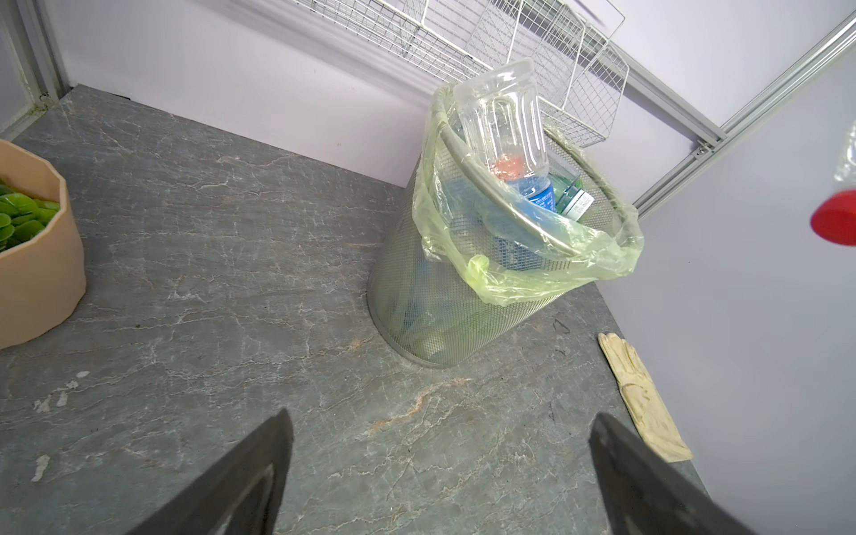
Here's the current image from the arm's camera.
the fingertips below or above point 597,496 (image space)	above
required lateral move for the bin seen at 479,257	right
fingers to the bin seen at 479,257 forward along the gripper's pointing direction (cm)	17.8
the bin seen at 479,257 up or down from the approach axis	down
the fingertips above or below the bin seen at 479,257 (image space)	below
